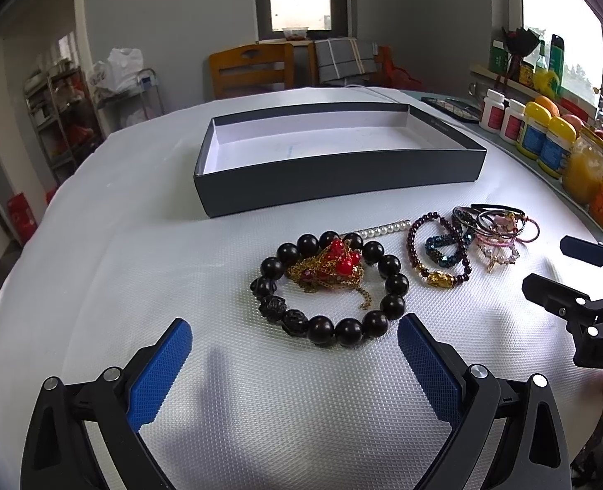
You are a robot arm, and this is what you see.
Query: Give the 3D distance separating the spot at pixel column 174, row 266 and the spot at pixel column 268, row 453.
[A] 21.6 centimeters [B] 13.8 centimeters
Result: B
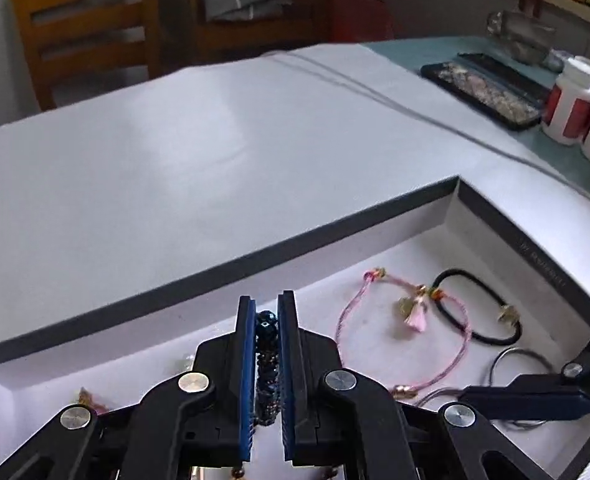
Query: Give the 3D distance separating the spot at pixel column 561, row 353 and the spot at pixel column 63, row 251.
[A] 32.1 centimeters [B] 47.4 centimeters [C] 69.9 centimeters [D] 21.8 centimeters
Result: A
